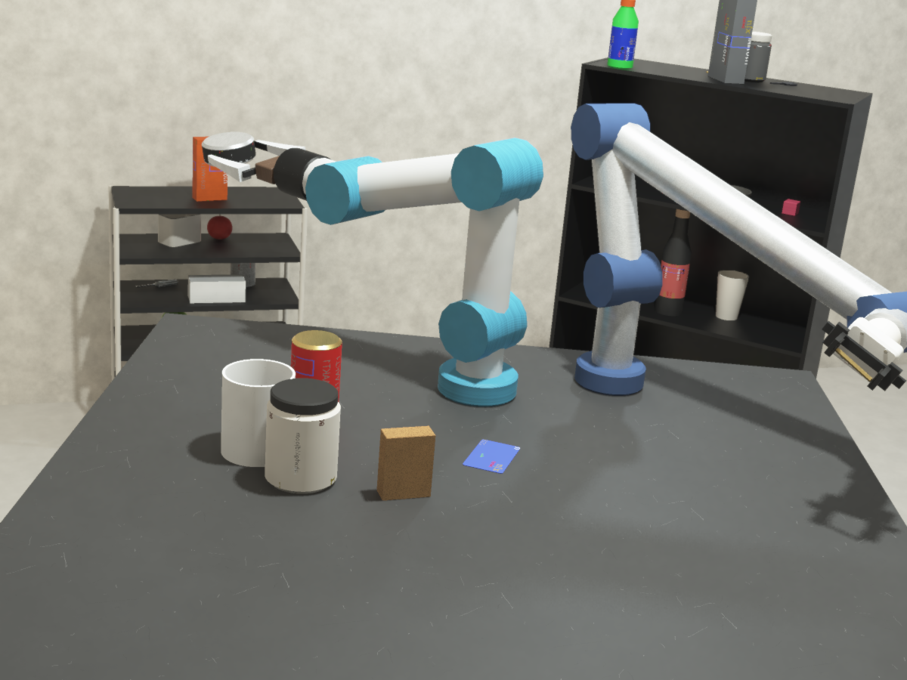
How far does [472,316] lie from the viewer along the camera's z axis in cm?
173.7

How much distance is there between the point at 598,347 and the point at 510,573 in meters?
0.58

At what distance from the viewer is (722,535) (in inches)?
58.14

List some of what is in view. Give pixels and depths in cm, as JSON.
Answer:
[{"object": "mug", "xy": [248, 408], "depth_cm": 151.6}, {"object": "can", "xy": [230, 146], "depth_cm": 200.0}]

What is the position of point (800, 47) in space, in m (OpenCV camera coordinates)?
(1.162, -0.982, 4.167)

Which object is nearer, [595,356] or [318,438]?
[318,438]

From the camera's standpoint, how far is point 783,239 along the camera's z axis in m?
1.67

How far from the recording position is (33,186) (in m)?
3.59

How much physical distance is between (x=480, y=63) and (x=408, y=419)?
7.730 ft

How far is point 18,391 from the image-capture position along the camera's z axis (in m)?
3.80

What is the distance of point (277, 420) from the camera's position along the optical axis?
4.783 ft

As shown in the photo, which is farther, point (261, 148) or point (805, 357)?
point (805, 357)

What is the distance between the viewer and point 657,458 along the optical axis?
65.47 inches

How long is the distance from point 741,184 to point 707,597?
4.979 feet

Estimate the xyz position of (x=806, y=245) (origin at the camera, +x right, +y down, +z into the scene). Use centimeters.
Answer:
(47.0, -12.5, 165.5)

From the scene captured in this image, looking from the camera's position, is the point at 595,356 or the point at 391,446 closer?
the point at 391,446

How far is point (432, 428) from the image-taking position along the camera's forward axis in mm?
1693

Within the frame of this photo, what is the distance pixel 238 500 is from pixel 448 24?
8.538ft
